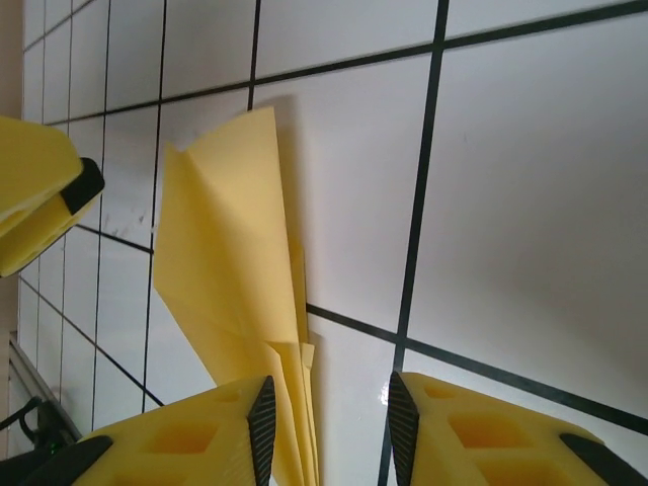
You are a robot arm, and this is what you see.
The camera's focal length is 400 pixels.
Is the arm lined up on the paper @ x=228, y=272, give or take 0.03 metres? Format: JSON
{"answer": false}

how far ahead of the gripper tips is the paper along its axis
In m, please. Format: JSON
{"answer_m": 0.099}

